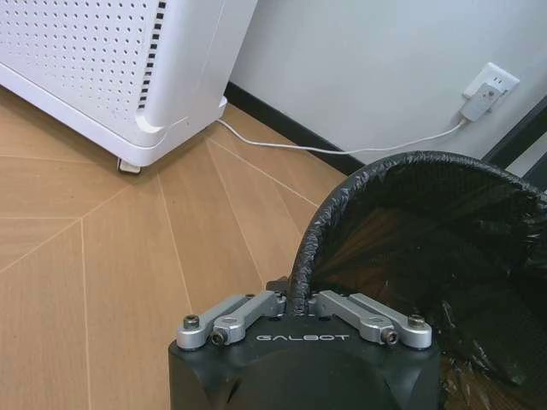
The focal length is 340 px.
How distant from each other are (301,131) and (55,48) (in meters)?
0.646

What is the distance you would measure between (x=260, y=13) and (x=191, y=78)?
1.478 ft

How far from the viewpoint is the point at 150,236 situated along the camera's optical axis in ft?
1.894

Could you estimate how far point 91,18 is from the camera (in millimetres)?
469

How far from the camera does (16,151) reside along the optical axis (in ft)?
1.901

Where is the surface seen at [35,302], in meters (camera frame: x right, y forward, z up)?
(-0.308, 0.429, -0.116)

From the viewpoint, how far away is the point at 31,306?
424 mm

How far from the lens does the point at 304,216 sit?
0.804 metres

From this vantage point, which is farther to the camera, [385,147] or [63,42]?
[385,147]

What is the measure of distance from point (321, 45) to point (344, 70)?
0.088 m

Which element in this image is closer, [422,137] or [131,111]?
[131,111]

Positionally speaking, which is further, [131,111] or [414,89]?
[414,89]

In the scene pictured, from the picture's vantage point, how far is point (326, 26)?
2.780 feet

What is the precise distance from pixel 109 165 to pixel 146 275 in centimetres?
25.9

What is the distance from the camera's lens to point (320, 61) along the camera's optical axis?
2.939 ft

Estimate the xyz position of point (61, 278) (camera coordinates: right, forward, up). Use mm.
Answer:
(-297, 464, -91)

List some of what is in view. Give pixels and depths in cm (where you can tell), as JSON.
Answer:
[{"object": "wall socket", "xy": [485, 90], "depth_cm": 77.7}, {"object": "white cable", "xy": [341, 153]}]

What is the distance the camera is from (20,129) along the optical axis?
24.30 inches
